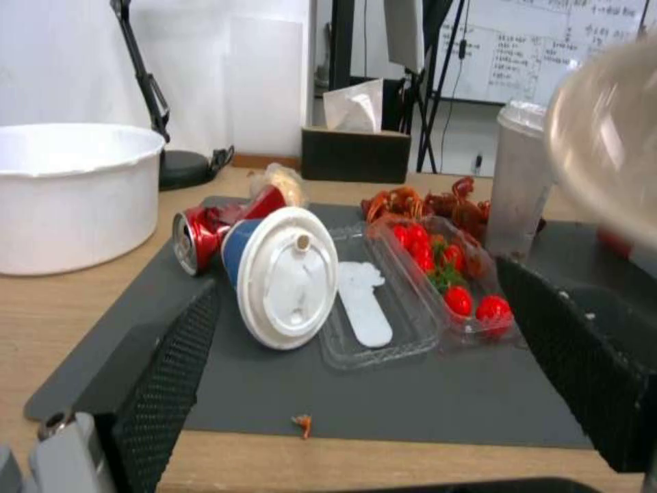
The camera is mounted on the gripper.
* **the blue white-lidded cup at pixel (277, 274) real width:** 8.9 cm
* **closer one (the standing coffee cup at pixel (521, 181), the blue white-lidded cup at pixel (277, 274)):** The blue white-lidded cup
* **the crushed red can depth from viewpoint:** 35.7 cm
